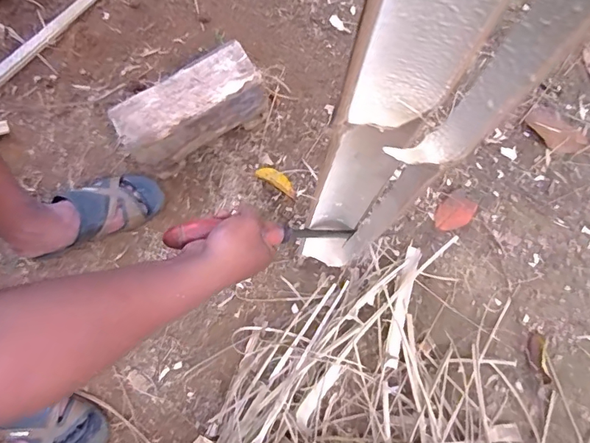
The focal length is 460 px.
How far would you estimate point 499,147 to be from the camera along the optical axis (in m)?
0.904

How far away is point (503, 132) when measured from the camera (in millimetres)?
908

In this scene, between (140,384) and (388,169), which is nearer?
(388,169)

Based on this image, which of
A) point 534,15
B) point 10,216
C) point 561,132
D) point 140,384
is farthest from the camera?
point 561,132

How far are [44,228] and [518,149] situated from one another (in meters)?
0.878

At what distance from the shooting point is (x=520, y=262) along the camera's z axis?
82.8 centimetres

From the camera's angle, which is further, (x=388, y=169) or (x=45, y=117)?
(x=45, y=117)

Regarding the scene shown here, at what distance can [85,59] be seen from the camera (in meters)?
0.981

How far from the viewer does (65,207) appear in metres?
0.825

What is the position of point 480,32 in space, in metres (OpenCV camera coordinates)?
(0.097, -0.099, 0.241)

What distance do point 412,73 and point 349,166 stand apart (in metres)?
0.166

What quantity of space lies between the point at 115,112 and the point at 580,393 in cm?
91.4

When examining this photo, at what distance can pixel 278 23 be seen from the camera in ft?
3.287

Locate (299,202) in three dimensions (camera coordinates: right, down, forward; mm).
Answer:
(9, -36, 894)

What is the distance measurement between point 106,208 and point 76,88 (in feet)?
0.974

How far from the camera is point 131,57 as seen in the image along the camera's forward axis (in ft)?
3.214

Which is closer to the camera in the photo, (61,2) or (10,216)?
(10,216)

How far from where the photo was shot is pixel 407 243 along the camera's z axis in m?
0.851

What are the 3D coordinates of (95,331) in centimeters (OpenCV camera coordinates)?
(-15.4, 8.5, 35.7)

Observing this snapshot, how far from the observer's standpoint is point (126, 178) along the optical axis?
35.13 inches

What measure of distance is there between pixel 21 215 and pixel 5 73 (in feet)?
1.291

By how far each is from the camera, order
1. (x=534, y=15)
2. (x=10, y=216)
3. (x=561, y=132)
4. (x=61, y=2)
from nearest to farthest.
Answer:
1. (x=534, y=15)
2. (x=10, y=216)
3. (x=561, y=132)
4. (x=61, y=2)

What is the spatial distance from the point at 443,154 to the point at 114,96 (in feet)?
2.744
